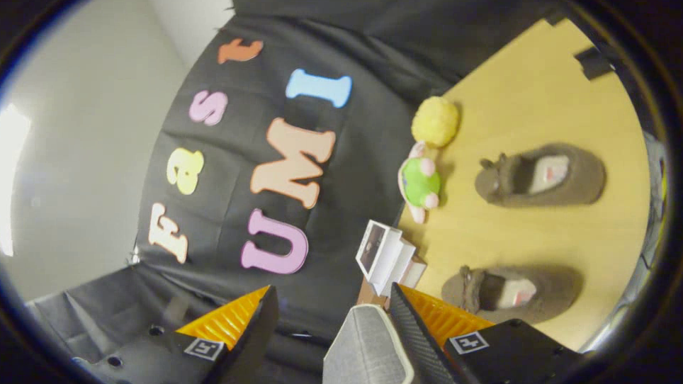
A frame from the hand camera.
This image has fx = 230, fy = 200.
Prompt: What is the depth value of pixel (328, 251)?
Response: I'd estimate 38.6 in.

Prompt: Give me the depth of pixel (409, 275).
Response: I'd say 20.7 in.

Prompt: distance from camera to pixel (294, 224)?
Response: Roughly 38.4 in from the viewpoint.

